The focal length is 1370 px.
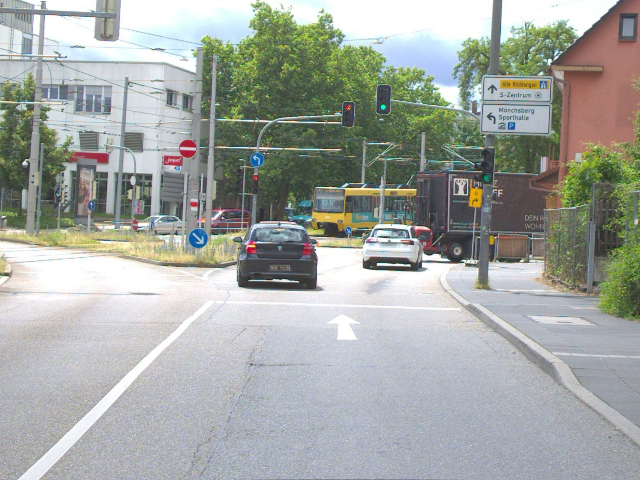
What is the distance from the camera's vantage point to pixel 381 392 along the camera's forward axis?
1197cm

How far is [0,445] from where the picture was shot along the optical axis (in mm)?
8901

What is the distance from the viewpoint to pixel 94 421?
32.7 feet

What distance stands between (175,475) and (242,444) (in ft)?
3.81

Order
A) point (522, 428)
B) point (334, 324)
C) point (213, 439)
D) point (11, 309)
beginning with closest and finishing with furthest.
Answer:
point (213, 439) → point (522, 428) → point (334, 324) → point (11, 309)

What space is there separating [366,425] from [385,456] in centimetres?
129

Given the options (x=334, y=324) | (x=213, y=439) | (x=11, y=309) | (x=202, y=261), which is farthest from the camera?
(x=202, y=261)

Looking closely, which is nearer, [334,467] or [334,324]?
[334,467]

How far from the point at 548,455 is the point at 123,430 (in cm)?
295

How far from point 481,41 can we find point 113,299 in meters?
53.9

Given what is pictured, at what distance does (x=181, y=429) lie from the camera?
9891 millimetres

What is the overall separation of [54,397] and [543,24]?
67.0 metres

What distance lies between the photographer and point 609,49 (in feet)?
142

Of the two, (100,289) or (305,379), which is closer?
(305,379)

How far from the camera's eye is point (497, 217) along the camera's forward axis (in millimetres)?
48897

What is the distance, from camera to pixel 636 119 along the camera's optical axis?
43.0m

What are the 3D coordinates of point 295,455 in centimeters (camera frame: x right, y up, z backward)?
(-16, -136, -875)

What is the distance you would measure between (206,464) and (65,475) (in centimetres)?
91

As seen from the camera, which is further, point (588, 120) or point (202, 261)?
point (588, 120)

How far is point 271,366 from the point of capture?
13.9m

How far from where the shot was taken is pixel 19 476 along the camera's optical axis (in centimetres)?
794

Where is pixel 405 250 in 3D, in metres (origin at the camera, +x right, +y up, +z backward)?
(2.75, -0.34, -43.92)

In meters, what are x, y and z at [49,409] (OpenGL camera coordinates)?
(-2.07, -1.30, -10.55)
